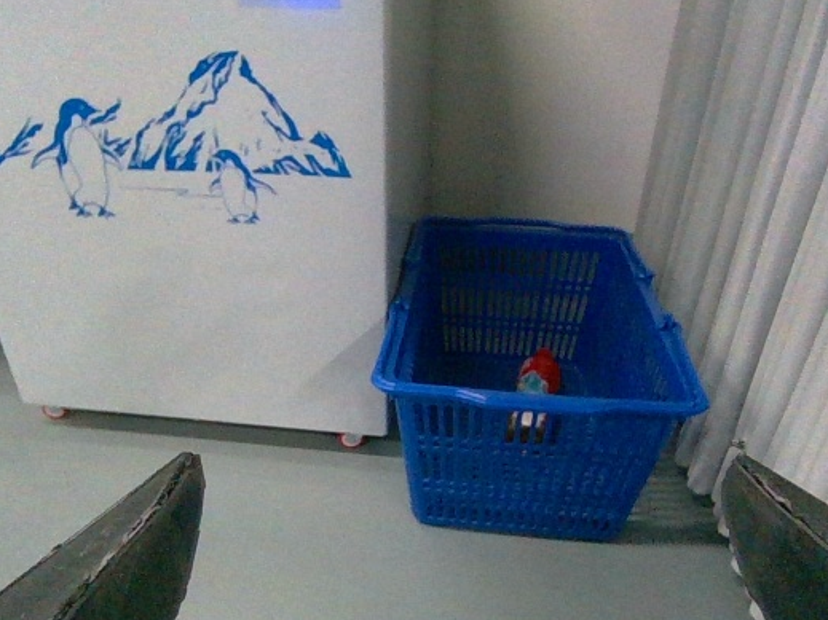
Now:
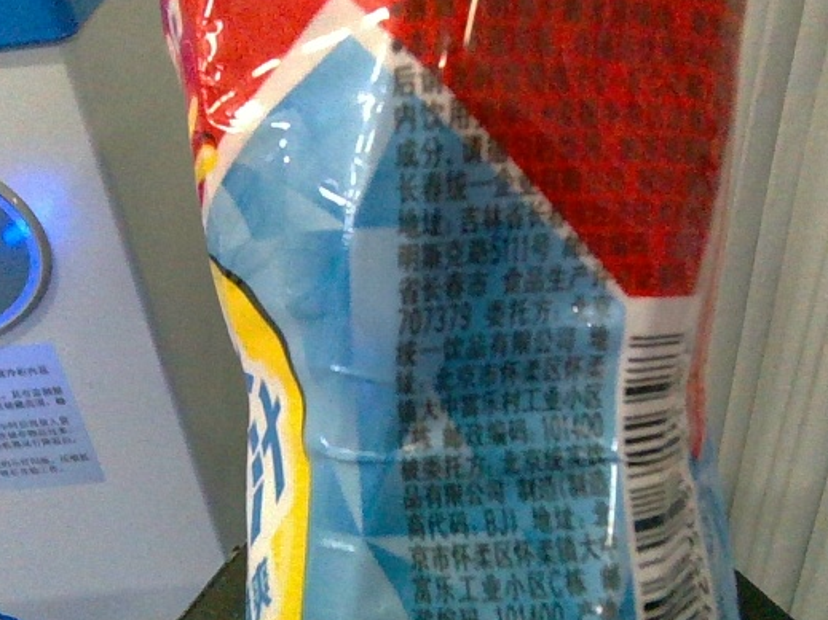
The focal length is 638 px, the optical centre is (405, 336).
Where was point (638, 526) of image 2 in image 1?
moved
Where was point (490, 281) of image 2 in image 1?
out of view
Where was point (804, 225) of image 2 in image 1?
out of view
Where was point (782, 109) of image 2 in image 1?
out of view
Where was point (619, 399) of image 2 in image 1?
out of view
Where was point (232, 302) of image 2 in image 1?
out of view
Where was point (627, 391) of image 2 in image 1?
out of view
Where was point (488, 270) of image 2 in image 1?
out of view
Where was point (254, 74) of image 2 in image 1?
out of view
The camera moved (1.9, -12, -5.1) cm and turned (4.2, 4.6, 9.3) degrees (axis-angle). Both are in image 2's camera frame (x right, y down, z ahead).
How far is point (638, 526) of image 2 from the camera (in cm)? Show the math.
Match in image 1: it moved, so can't triangulate
Depth ≈ 6.1 cm
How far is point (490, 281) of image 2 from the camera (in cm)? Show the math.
Match in image 1: out of view, so can't triangulate
Depth ≈ 6.0 cm
